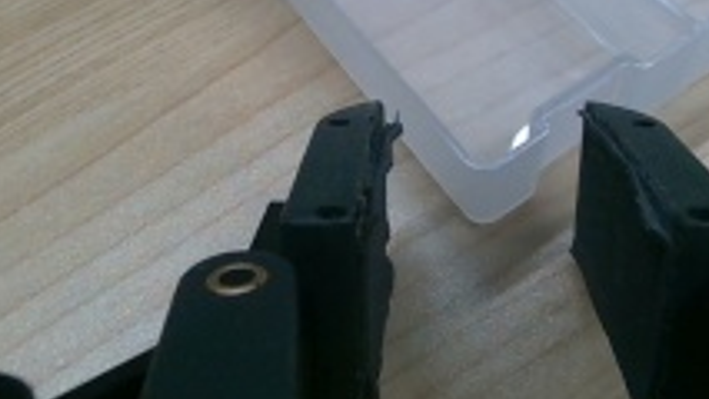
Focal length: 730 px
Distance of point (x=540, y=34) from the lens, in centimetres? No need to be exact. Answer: 13cm
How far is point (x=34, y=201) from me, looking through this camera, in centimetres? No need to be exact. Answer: 13cm
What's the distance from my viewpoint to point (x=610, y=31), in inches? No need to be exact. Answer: 5in
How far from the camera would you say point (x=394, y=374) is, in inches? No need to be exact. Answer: 4in
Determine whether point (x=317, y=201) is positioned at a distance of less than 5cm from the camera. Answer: no
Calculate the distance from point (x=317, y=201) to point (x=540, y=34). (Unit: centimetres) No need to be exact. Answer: 7cm
